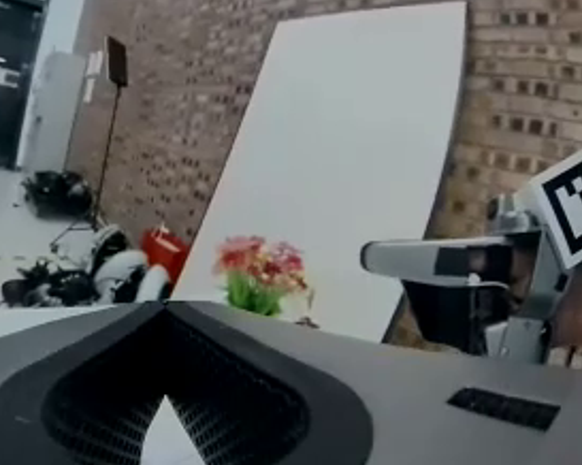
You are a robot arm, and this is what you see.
**Question:** i need the depth for pixel (50, 154)
Use feet. No need to be exact.
**Answer:** 10 feet

**Question:** Which is nearer to the camera, would you say: pixel (143, 203) or pixel (109, 156)?
**Answer:** pixel (143, 203)

**Question:** What's the length of the vector from pixel (143, 15) to pixel (143, 203), in feet? No need to be exact.
**Answer:** 6 feet

**Question:** What's the straight distance from pixel (50, 154) over to pixel (111, 175), in feet? No need to be exact.
**Answer:** 5 feet

**Question:** What's the as-the-crow-flies distance from pixel (148, 56) to pixel (109, 156), in feet? No need to be exact.
**Answer:** 3 feet

**Question:** I want to know how far pixel (26, 207) is from the camera. Use feet. No need to be exact.
**Answer:** 8 feet

**Question:** How far does the camera sit from pixel (143, 15), in feet? No need to be exact.
**Answer:** 7 feet

**Question:** Give the depth of pixel (148, 56) relative to the camera. Use feet. No need to be exact.
**Answer:** 7 feet

